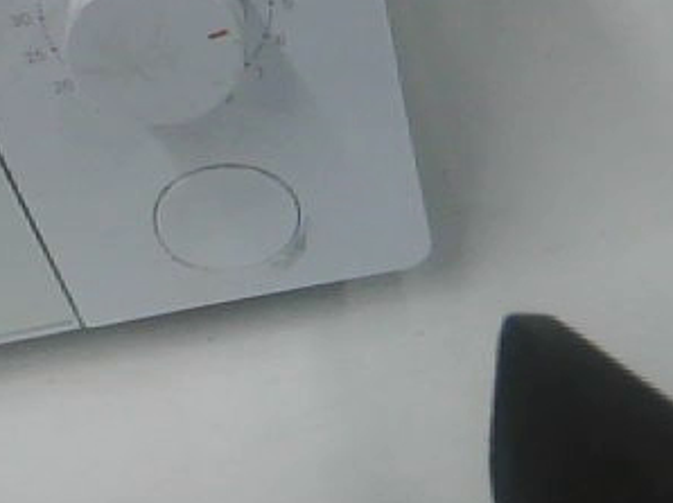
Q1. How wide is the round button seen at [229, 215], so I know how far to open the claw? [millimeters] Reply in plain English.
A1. It measures about 35 mm.

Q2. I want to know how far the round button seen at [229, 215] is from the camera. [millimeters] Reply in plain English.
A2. Looks like 268 mm.

